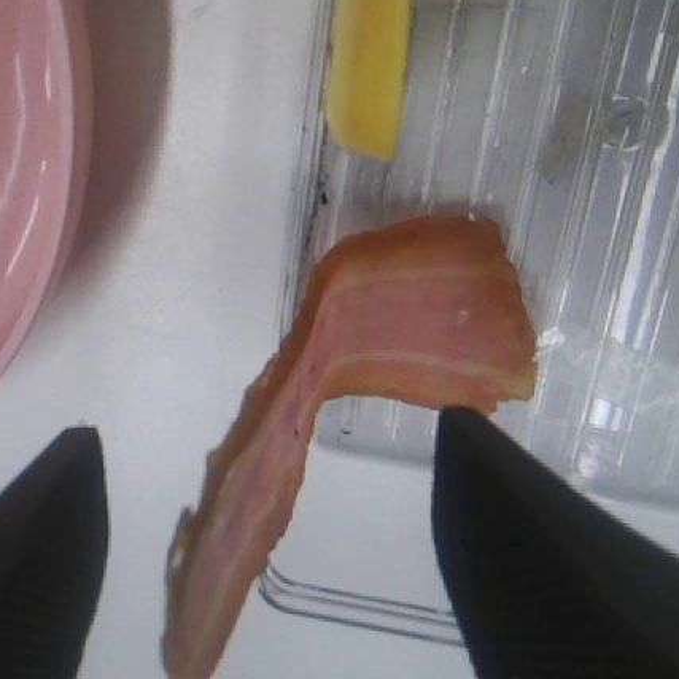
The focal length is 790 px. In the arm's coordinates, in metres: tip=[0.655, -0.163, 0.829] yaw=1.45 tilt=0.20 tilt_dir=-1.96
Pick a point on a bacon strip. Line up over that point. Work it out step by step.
Bacon strip: at (411, 317)
Going straight down, the gripper lands at: (256, 474)
Gap right in the picture ≈ 0.024 m
Gap up in the picture ≈ 0.003 m
Picture right, in the arm's axes = (cos(yaw), sin(yaw)) = (cos(1.45), sin(1.45)) = (0.121, 0.993)
Picture up, in the arm's axes = (-sin(yaw), cos(yaw)) = (-0.993, 0.121)
Move = gap right × picture right + gap up × picture up = 0.024 × (0.121, 0.993) + 0.003 × (-0.993, 0.121) = (0.000, 0.024) m
Goal = tip + move = (0.655, -0.163) + (0.000, 0.024) = (0.655, -0.139) m
Length of the move = √(0.000² + 0.024²) = 0.024 m
Lined up before the move (within 0.02 m)? 0.024 ≥ 0.02, so no
